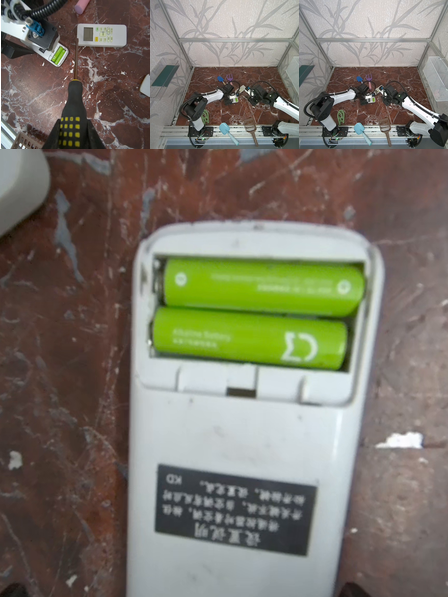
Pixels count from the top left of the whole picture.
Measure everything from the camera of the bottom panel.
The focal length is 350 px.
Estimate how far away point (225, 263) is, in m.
0.076
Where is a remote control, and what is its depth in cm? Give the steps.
Pixel: (244, 440)
Opposite edges: (130, 468), (352, 472)
Apparent size = sqrt((352 - 130)^2 + (472 - 468)^2) = 222 px
Real size: about 5.2 cm
Distance from the camera = focal length * real size / apparent size = 350 * 5.2 / 222 = 8.2 cm
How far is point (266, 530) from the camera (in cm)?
8.3
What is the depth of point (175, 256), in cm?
7.8
